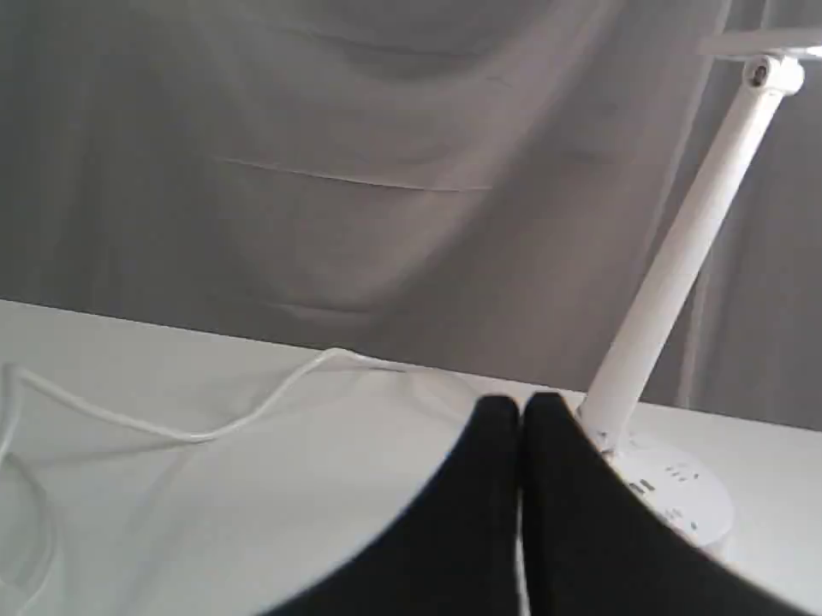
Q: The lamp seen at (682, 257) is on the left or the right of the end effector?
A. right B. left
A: A
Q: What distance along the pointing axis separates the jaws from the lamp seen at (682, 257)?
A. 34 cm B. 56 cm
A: A
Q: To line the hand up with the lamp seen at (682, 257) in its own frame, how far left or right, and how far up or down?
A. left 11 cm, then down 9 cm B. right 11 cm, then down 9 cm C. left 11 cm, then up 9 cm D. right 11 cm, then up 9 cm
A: B
